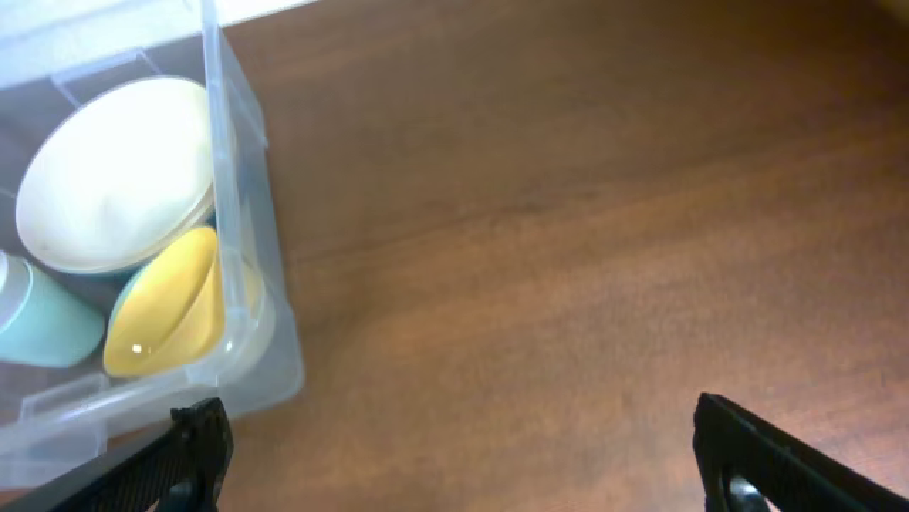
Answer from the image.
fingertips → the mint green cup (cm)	40.0
